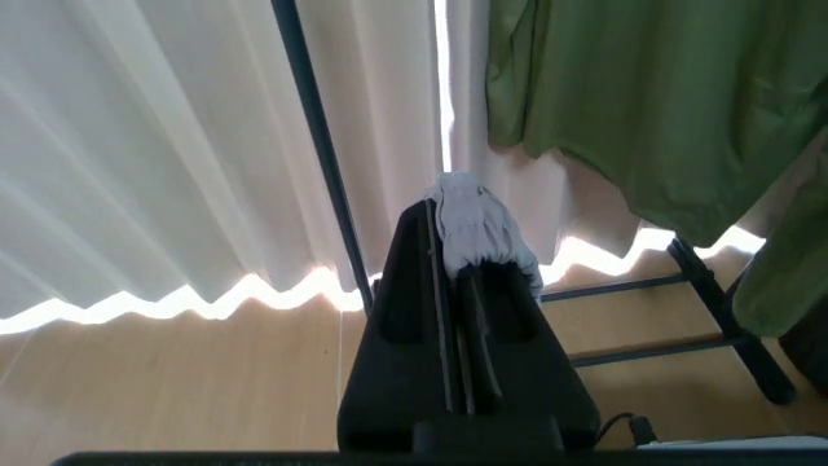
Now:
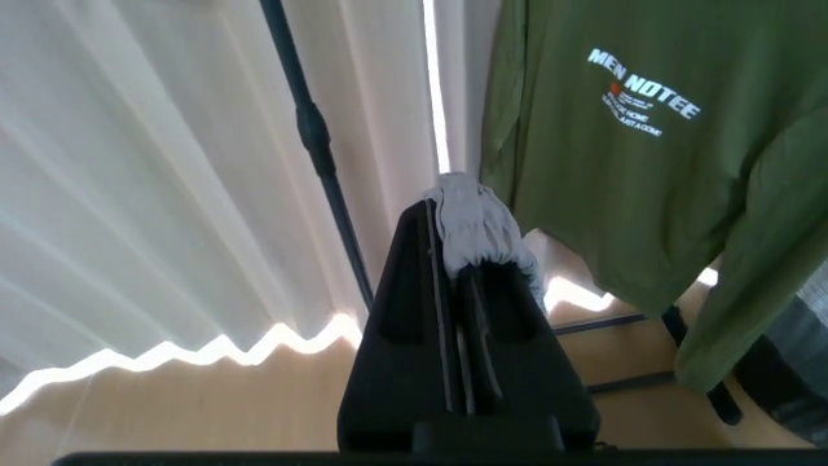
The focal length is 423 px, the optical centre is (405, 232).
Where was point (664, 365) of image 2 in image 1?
[695, 330]
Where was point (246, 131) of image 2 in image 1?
out of view
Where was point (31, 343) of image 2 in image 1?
out of view
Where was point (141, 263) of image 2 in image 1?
[82, 180]
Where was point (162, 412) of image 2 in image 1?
[110, 370]
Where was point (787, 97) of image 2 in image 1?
out of view
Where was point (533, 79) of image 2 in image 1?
out of view
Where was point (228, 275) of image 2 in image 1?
[189, 206]
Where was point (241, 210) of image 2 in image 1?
[198, 108]
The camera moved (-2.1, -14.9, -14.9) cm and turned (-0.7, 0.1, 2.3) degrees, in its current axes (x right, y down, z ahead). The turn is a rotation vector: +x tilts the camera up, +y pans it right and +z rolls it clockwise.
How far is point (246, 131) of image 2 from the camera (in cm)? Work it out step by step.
Match in image 1: out of view, so can't triangulate
Estimated depth ≈ 71.3 cm
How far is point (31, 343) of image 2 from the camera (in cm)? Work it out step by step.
Match in image 1: out of view, so can't triangulate
Estimated depth ≈ 110.1 cm
